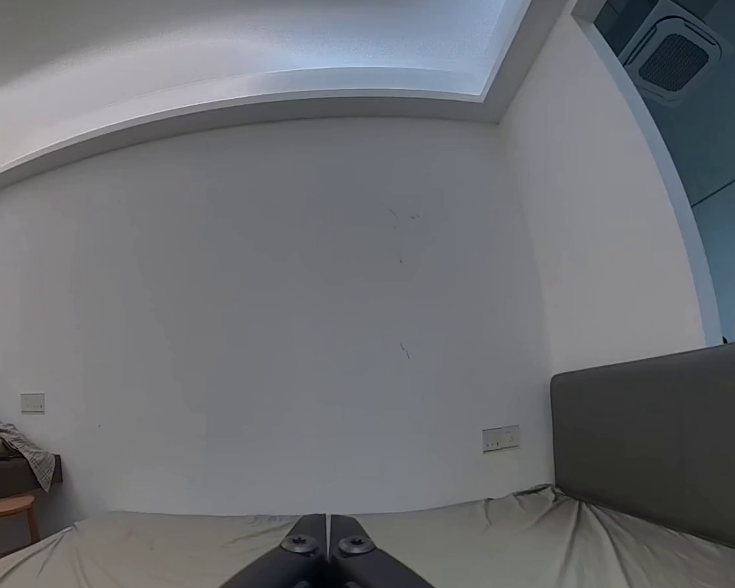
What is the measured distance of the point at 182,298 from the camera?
58.55 inches

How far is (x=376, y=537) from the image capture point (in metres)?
1.04

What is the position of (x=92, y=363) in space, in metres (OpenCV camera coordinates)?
(-1.241, 0.273, 1.360)

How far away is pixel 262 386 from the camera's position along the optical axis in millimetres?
1416

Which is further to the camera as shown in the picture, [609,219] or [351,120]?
[351,120]

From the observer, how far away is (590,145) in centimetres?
123.1

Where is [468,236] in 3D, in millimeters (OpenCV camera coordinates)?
(472, -276, 1702)

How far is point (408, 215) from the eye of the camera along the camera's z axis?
1699 millimetres

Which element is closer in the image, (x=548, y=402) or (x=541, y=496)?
(x=541, y=496)

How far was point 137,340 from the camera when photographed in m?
1.41

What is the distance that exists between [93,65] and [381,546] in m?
2.58

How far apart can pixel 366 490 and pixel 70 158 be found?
92.30 inches

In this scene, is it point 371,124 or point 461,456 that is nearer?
point 461,456

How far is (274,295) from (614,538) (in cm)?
150.9

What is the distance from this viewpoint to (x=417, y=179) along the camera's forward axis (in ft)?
5.78

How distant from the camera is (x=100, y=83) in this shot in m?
1.54

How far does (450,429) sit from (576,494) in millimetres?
601

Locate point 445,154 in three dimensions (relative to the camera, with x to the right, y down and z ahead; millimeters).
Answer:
(402, -721, 1827)

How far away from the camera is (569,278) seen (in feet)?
4.77

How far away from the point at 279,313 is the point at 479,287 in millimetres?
880

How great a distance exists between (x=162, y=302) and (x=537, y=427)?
174.8 cm
